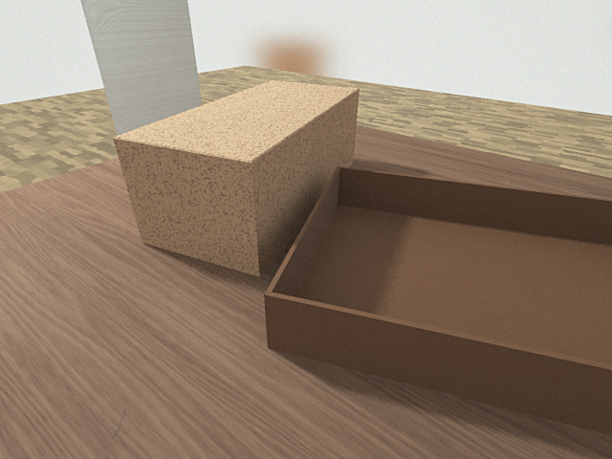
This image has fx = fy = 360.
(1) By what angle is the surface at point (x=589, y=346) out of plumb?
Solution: 90 deg
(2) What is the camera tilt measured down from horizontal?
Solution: 32 deg
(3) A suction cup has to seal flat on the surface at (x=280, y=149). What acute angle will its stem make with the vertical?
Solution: 89 deg
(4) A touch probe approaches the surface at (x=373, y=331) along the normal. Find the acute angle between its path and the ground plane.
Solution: 0 deg
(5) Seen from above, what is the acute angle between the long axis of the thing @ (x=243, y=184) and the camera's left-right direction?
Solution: 67 deg
